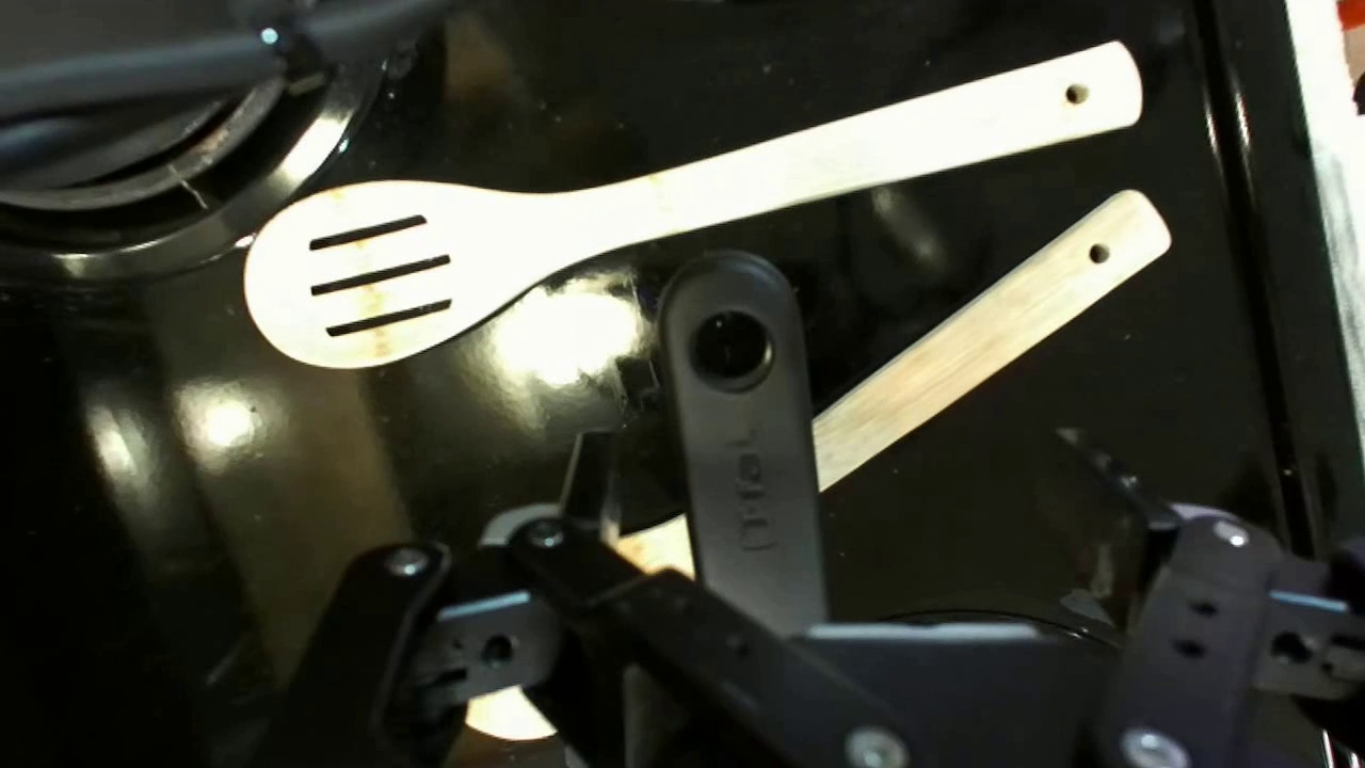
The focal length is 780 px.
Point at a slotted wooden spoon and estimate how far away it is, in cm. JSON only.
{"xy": [390, 259], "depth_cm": 26.3}
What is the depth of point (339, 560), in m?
0.284
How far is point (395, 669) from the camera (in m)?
0.088
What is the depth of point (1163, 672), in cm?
7.9
